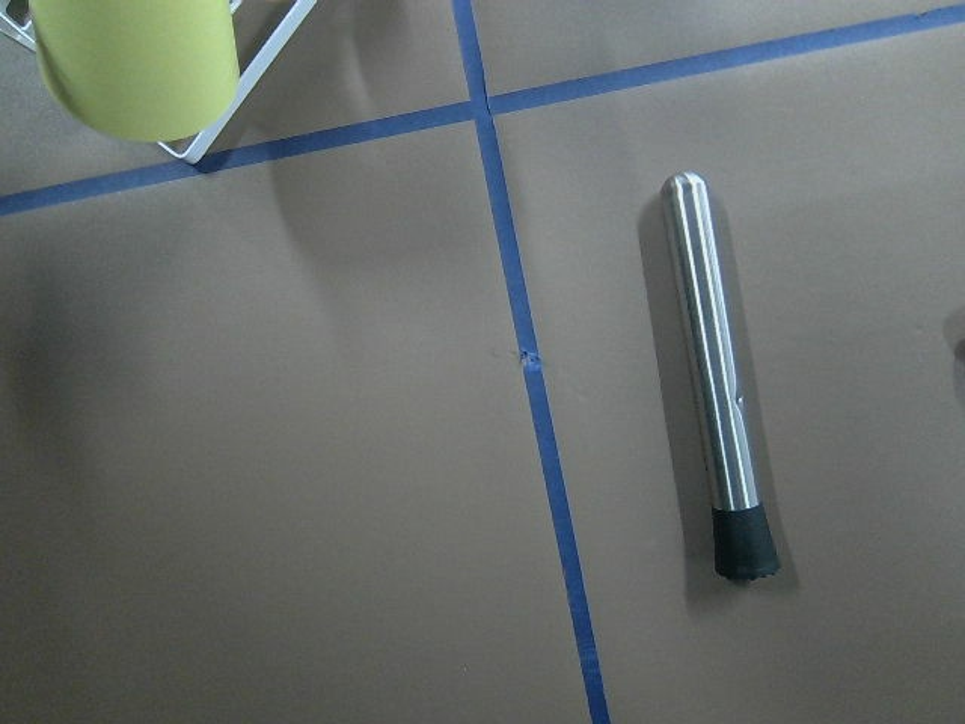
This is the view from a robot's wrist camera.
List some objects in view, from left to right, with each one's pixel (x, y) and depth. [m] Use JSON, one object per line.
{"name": "yellow-green cup", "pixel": [137, 70], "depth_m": 0.249}
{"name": "metal muddler", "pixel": [744, 546], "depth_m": 0.356}

